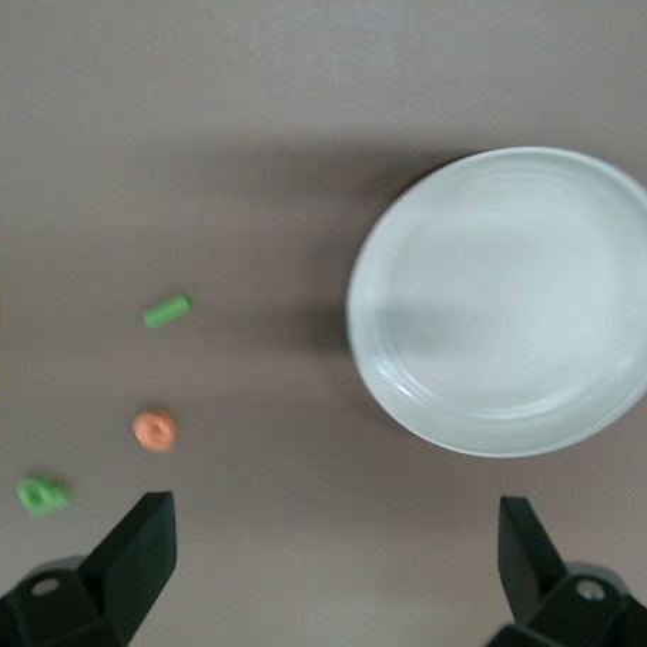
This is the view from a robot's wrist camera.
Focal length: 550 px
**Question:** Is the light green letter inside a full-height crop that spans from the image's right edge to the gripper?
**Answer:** no

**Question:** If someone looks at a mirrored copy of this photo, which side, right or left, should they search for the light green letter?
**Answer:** right

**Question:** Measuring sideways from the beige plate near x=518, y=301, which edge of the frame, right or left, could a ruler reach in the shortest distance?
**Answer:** right

